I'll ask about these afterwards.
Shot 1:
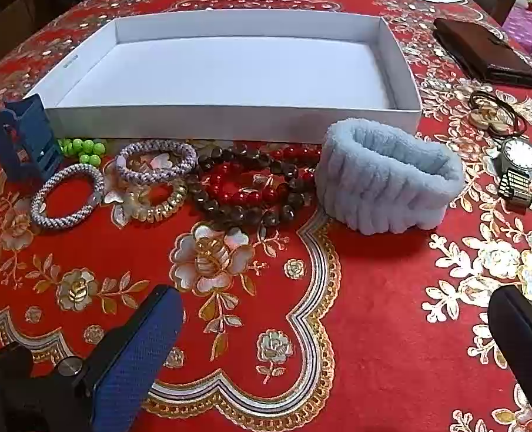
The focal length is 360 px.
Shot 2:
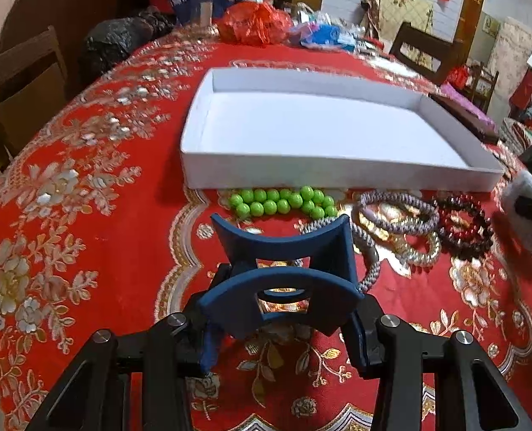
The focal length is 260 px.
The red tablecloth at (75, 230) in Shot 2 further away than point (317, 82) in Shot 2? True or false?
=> False.
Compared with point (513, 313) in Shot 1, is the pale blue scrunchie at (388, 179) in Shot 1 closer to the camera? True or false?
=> False.
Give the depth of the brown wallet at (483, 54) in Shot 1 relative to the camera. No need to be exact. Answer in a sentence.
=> The image puts the brown wallet at (483, 54) in Shot 1 at a depth of 330 mm.
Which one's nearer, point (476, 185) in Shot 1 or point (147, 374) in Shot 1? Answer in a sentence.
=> The nearer to the camera, of point (476, 185) in Shot 1 and point (147, 374) in Shot 1, is point (147, 374) in Shot 1.
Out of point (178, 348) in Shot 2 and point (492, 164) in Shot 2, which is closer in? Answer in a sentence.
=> Weighing point (178, 348) in Shot 2 against point (492, 164) in Shot 2 for camera distance, the nearer is point (178, 348) in Shot 2.
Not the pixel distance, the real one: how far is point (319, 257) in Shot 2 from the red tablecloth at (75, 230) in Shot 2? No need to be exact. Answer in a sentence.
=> The distance of point (319, 257) in Shot 2 from the red tablecloth at (75, 230) in Shot 2 is about 173 mm.
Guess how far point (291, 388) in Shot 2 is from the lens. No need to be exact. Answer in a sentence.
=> Point (291, 388) in Shot 2 lies at roughly 104 mm from the camera.
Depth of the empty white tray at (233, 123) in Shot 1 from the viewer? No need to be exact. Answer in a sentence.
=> The empty white tray at (233, 123) in Shot 1 appears at a camera distance of 245 mm.
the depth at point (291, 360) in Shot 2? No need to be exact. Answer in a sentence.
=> The distance from the camera to point (291, 360) in Shot 2 is 114 mm.
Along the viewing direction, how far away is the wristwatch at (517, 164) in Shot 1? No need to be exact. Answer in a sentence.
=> The depth of the wristwatch at (517, 164) in Shot 1 is 216 mm.
